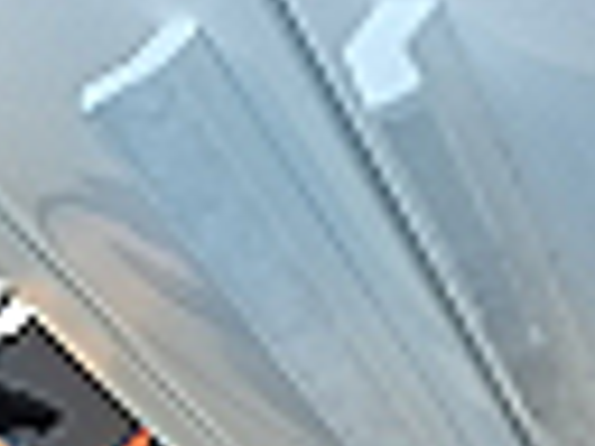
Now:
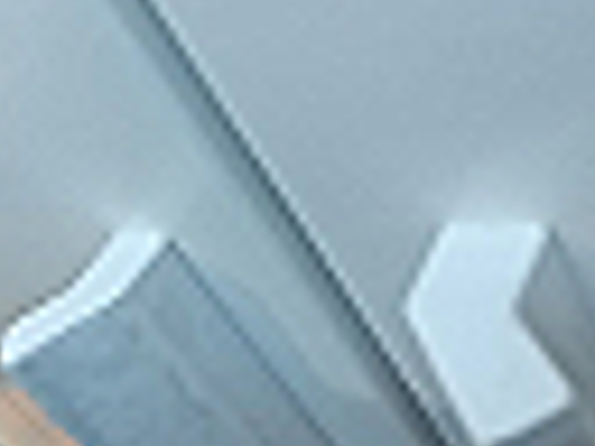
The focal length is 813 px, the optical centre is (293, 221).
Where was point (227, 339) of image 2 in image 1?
[239, 109]
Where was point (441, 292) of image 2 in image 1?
[367, 46]
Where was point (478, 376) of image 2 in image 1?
[377, 84]
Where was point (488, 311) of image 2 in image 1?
[390, 52]
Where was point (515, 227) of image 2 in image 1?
out of view
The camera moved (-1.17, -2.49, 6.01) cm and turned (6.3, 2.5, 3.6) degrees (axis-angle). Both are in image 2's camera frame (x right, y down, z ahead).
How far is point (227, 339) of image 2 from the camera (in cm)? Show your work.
Match in image 1: (239, 109)
Lens distortion: small
Corrected for the turn = (239, 109) rotated by (-6.3, -2.5, -3.6) degrees = (200, 203)
Disparity in y = 203 − 339 = -136 px
Pixels from centre = 203 − 221 = -18 px
Depth = (focal length × move down − pixels from centre × move ahead) ÷ disparity = (813 × (-2.49) − (-18) × 6.01) ÷ (-136) = (-2024.37 − (-108.18)) ÷ (-136) = -1916.19 ÷ (-136) = 14.1 cm
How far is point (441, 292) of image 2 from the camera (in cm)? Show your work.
Match in image 1: (367, 46)
Lens distortion: small
Corrected for the turn = (367, 46) rotated by (-6.3, -2.5, -3.6) degrees = (322, 135)
Disparity in y = 135 − 292 = -157 px
Pixels from centre = 135 − 221 = -86 px
Depth = (focal length × move down − pixels from centre × move ahead) ÷ disparity = (813 × (-2.49) − (-86) × 6.01) ÷ (-157) = (-2024.37 − (-516.86)) ÷ (-157) = -1507.51 ÷ (-157) = 9.6 cm
